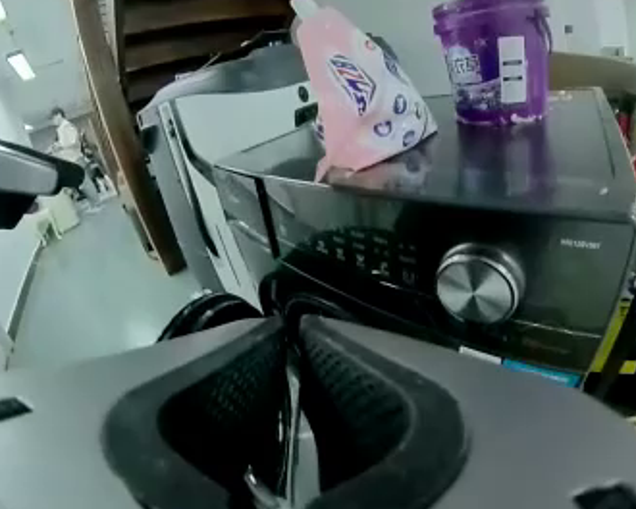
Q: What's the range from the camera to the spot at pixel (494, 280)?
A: 0.19 metres
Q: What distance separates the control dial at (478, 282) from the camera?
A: 0.19 metres
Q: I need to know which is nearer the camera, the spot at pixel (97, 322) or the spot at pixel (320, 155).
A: the spot at pixel (320, 155)
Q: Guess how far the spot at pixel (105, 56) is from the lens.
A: 1.10 metres
